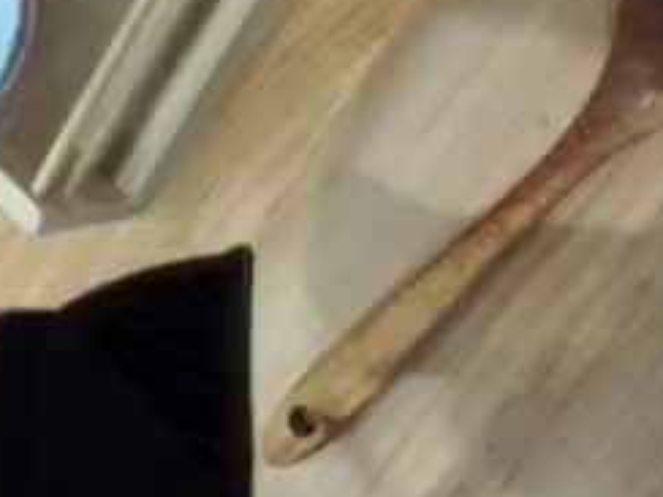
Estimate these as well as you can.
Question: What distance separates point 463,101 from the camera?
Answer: About 28.0 cm from the camera.

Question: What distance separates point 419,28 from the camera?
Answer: About 28.3 cm from the camera.

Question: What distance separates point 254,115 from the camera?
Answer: About 30.8 cm from the camera.

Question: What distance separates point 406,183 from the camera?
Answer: About 29.0 cm from the camera.

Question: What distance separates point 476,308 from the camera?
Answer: About 28.6 cm from the camera.

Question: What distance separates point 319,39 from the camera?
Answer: About 29.6 cm from the camera.

